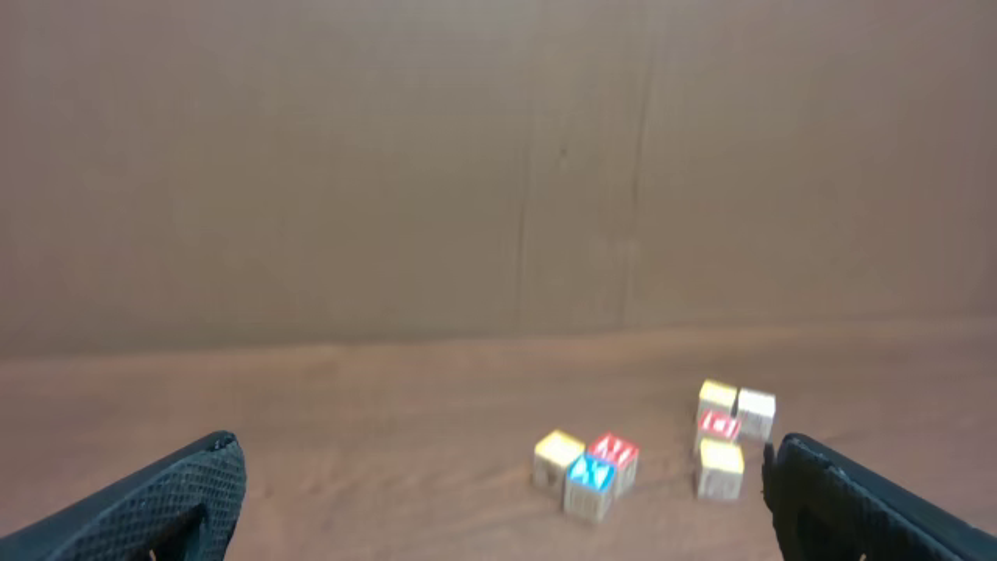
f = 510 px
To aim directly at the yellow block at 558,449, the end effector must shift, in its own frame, down.
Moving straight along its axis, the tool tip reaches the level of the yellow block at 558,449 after 0.228 m.
